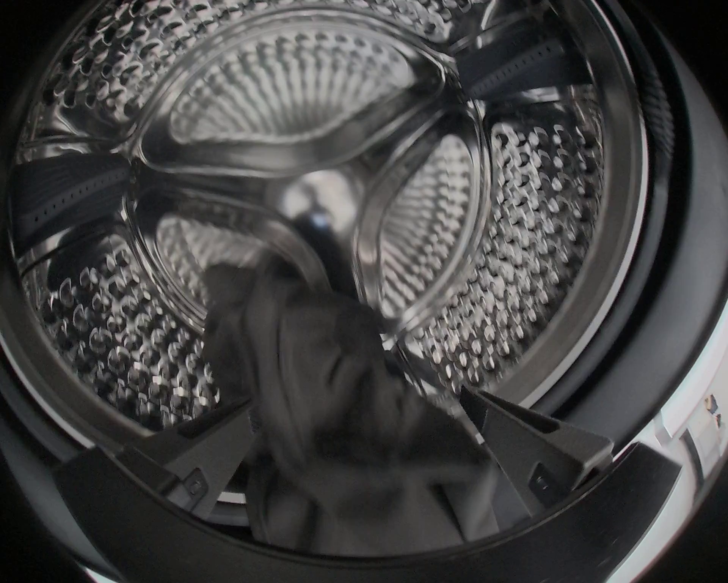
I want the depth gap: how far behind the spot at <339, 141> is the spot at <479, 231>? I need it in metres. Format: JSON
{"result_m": 0.118}
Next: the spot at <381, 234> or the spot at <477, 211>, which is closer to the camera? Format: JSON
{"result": "spot at <381, 234>"}
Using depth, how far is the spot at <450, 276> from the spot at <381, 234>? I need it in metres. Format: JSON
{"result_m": 0.161}
